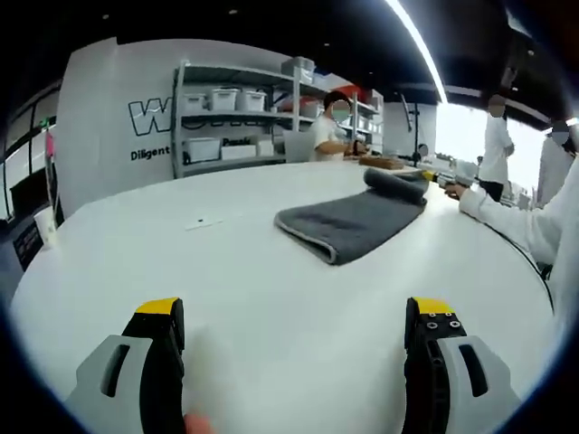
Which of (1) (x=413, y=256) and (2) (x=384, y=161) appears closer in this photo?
(1) (x=413, y=256)

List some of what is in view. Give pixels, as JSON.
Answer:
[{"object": "white sleeve", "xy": [511, 231]}]

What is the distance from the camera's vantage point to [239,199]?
441 mm

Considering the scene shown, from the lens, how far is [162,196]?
492 mm

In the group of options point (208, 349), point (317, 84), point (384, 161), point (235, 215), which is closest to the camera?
point (208, 349)

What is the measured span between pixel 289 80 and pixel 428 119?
4.924m

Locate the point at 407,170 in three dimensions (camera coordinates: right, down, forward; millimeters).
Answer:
(900, -363, 1288)

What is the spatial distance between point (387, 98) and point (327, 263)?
21.388 feet

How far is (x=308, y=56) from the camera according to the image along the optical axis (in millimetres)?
2656

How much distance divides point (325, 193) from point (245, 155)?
2.089 m

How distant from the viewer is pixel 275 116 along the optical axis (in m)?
2.124

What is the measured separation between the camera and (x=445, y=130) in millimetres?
3968

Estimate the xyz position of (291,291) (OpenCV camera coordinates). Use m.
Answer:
(-0.001, 0.069, 0.168)

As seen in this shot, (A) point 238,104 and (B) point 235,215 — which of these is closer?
(B) point 235,215

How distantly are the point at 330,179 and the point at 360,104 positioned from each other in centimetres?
371.3

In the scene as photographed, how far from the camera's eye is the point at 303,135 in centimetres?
162.2

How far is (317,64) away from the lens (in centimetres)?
301.6

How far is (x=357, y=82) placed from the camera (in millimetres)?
3867
